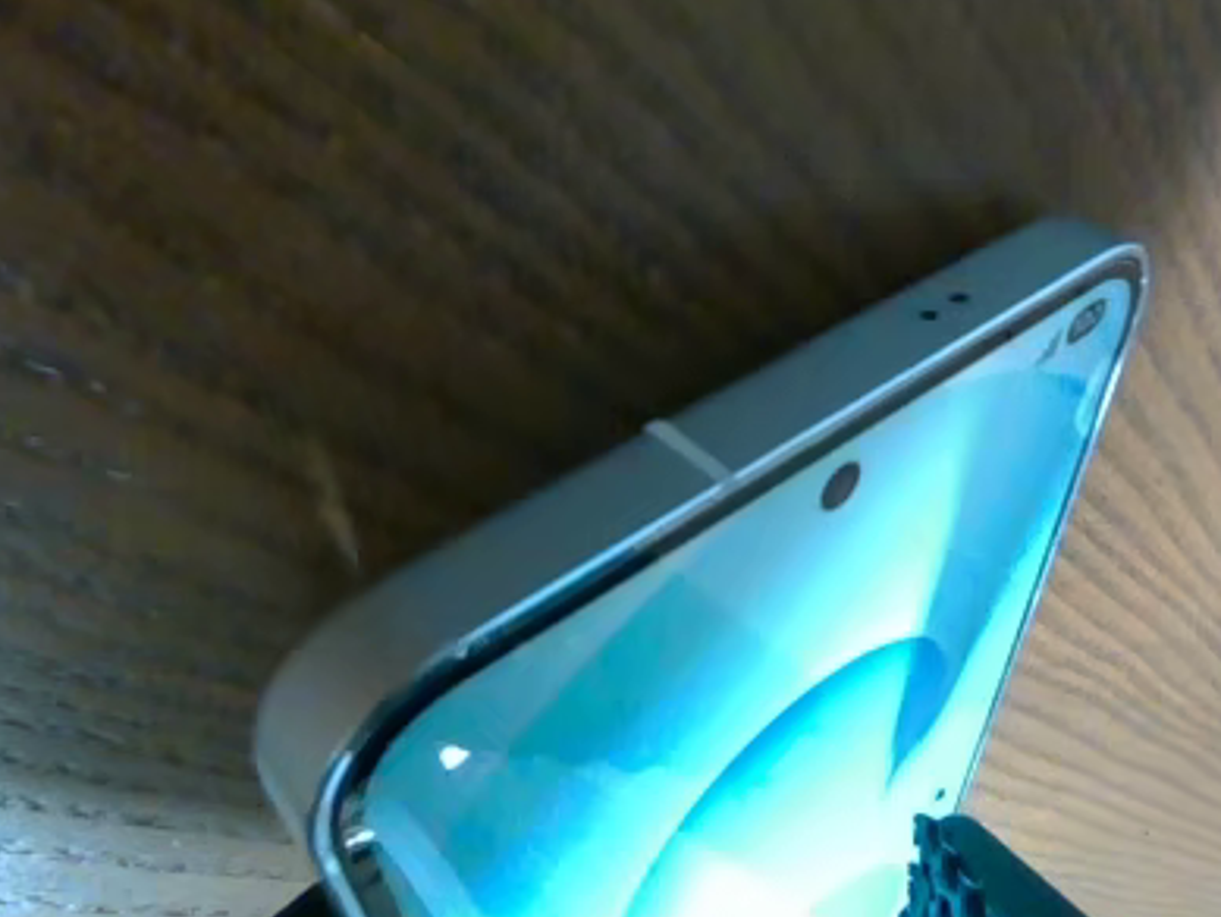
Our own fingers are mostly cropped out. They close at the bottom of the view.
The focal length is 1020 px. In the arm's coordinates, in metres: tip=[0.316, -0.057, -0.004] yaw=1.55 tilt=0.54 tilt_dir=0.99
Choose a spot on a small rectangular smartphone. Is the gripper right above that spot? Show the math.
Small rectangular smartphone: pixel (613, 736)
Going straight down, the gripper lands at: (657, 875)
Offset right in the picture ≈ -0.005 m
Offset up in the picture ≈ 0.027 m
Picture right, in the arm's axes = (cos(yaw), sin(yaw)) = (cos(1.55), sin(1.55)) = (0.021, 1.000)
Picture up, in the arm's axes = (-sin(yaw), cos(yaw)) = (-1.000, 0.021)
Move = offset right × picture right + offset up × picture up = -0.005 × (0.021, 1.000) + 0.027 × (-1.000, 0.021) = (-0.027, -0.004) m
New position = tip + move = (0.316, -0.057) + (-0.027, -0.004) = (0.289, -0.061) m
Length of the move = √((-0.027)² + (-0.004)²) = 0.027 m
Lined up (within 0.02 m)? 0.027 ≥ 0.02, so no
